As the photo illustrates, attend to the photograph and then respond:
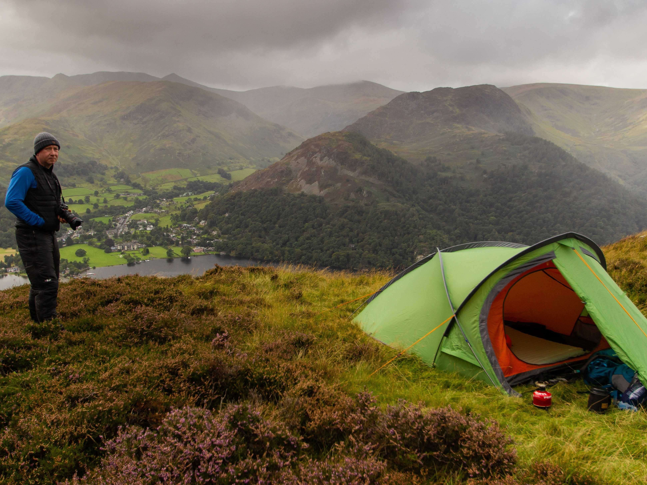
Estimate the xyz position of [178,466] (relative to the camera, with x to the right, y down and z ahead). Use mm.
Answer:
(-1043, 1614, 2447)

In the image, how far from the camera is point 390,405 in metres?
3.34

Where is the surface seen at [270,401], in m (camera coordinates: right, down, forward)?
(-0.56, 1.67, 3.61)

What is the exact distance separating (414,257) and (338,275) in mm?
62180

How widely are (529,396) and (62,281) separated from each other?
402 inches

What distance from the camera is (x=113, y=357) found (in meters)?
4.34

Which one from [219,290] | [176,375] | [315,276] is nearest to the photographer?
[176,375]

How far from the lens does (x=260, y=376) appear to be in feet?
13.0

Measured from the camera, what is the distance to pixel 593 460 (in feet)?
10.0

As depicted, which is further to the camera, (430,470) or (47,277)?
(47,277)

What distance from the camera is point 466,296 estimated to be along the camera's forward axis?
17.5 ft

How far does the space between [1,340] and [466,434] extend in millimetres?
5386

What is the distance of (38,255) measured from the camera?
4666mm

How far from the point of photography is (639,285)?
716cm

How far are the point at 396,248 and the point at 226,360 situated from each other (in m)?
74.6

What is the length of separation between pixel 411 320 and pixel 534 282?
8.50ft

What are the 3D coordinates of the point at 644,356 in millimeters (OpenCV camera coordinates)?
(3822, 1372, 4366)

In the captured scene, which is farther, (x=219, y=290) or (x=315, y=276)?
(x=315, y=276)

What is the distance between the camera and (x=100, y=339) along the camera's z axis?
4.73m

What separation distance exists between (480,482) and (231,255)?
2753 inches

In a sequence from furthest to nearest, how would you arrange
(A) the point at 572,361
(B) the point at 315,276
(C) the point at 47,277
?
(B) the point at 315,276 > (A) the point at 572,361 > (C) the point at 47,277

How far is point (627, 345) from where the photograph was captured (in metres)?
4.44

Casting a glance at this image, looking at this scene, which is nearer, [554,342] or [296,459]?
[296,459]
